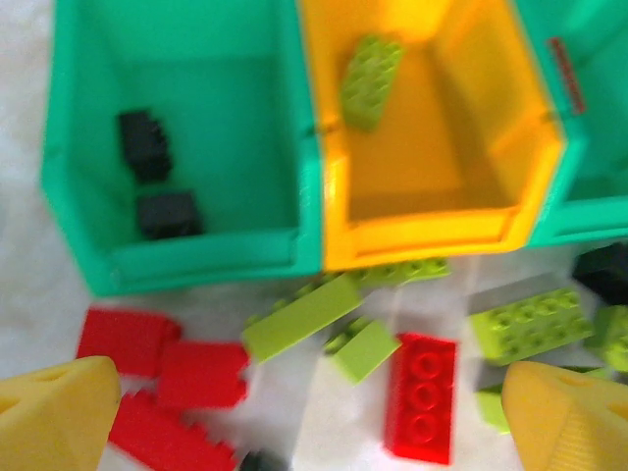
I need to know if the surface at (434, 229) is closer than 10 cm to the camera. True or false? False
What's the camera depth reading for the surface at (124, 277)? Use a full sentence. From where the picture was taken, the surface at (124, 277) is about 19.4 cm away.
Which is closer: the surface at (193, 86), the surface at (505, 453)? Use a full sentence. Of the surface at (193, 86) and the surface at (505, 453), the one in front from the camera's view is the surface at (505, 453).
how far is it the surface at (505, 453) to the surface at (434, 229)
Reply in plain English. Straight-line distance, the surface at (505, 453) to the surface at (434, 229): 14.0 cm.
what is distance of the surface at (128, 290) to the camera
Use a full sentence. From the lens, the surface at (128, 290) is about 19.7 cm away.
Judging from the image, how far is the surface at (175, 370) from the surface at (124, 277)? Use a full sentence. In the real scene, the surface at (175, 370) and the surface at (124, 277) are separated by 5.3 cm, point to point.
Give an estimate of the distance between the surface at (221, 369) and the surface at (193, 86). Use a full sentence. The direct distance between the surface at (221, 369) and the surface at (193, 86) works out to 19.0 cm.
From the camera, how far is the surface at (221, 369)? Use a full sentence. The distance between the lens and the surface at (221, 369) is 19.0 cm.
